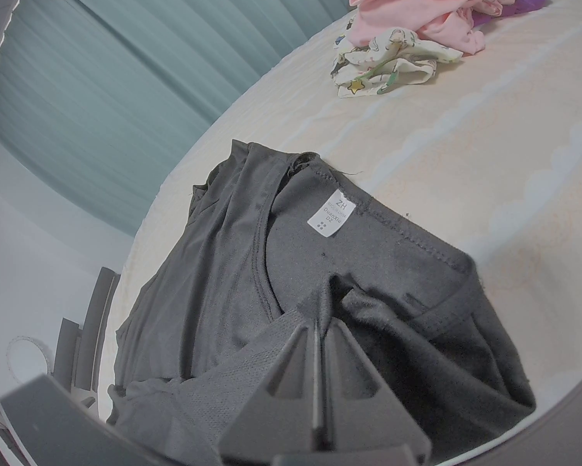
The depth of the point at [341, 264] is 0.115m.
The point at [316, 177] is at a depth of 0.146m.
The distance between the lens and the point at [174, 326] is 0.211m.
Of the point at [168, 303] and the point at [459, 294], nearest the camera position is the point at [459, 294].
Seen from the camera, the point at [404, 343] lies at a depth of 0.072m.
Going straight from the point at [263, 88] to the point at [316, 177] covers 0.685m.
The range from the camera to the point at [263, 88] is 0.622m.
